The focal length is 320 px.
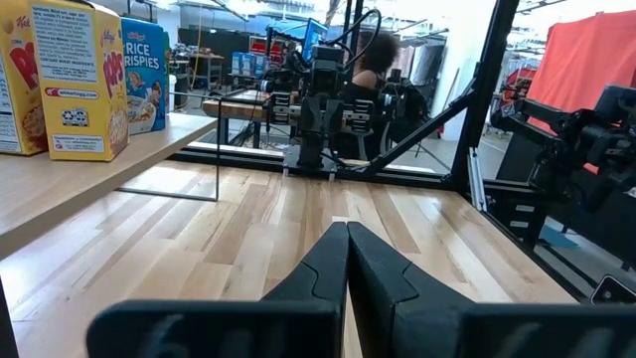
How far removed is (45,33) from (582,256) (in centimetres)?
317.6

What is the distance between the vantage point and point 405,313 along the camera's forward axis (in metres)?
0.056

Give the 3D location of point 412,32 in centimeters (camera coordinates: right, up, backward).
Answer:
(145.8, 234.6, -502.9)

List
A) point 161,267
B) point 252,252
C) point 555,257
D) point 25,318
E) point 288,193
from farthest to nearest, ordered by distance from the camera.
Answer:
point 555,257 > point 288,193 > point 252,252 > point 161,267 > point 25,318

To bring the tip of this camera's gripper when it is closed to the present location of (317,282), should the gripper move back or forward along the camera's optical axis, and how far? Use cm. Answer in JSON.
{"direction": "back", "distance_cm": 4.5}

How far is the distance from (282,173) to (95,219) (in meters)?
0.384

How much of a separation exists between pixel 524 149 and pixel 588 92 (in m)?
0.806

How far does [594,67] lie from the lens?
2504mm

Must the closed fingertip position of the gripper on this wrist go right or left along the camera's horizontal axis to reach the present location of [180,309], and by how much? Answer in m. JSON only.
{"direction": "left", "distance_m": 0.025}

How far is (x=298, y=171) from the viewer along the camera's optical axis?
75.1 centimetres

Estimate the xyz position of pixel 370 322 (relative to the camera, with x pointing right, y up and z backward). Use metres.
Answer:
(0.012, -0.033, -0.076)

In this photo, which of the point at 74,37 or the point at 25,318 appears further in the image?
the point at 25,318

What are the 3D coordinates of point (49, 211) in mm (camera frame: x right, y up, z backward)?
(-161, -17, -189)

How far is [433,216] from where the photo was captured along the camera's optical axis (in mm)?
625

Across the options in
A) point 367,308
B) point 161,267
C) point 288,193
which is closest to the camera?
point 367,308

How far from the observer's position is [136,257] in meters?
0.394

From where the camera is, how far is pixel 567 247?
2.518 meters

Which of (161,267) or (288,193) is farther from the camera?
(288,193)

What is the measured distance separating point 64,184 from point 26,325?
16.3 centimetres

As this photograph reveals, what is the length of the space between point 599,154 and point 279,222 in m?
0.684

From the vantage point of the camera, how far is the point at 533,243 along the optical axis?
2.655ft

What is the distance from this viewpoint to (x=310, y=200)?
62.9cm

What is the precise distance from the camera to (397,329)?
5.9cm

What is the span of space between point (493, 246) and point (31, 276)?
62.9 centimetres

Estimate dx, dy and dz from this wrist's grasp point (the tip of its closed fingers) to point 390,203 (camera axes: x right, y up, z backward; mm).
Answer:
(133, -25, -551)

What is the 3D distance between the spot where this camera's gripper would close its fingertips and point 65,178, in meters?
0.228

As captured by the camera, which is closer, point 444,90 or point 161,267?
point 161,267
